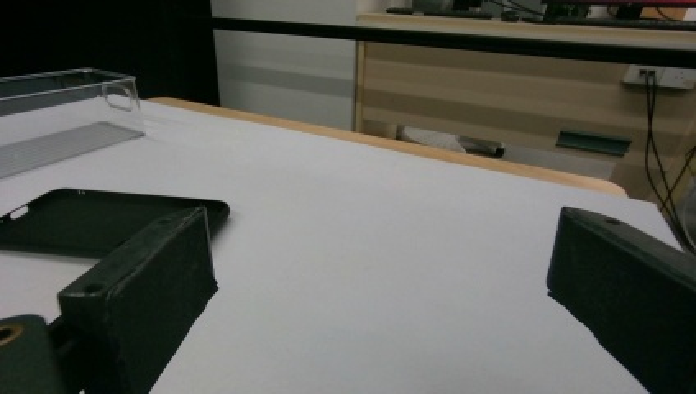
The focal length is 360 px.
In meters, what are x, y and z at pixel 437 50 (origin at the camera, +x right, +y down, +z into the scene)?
(0.341, -0.553, 1.344)

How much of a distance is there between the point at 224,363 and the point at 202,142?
33.7 cm

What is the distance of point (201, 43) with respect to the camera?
1.55 meters

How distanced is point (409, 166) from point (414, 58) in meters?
1.13

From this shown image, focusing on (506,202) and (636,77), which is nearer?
(506,202)

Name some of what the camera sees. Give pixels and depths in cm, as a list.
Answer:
- wall socket (662, 76): 107.4 cm

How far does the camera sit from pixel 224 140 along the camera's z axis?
0.46m

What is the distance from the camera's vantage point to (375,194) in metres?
0.35

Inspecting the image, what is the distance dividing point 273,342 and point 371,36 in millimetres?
1077

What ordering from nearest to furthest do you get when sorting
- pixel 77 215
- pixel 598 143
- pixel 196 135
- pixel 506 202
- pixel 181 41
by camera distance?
pixel 77 215 → pixel 506 202 → pixel 196 135 → pixel 598 143 → pixel 181 41

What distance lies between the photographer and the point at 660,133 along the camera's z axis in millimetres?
1152

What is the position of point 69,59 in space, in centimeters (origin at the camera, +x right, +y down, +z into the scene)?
(-87.1, -42.8, 111.1)

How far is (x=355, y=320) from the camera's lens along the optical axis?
208mm

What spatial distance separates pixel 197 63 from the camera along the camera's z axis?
1.56m

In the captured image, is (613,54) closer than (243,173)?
No

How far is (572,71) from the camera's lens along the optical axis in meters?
1.19

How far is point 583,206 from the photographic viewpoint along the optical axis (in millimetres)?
337

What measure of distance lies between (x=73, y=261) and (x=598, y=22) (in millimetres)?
1610
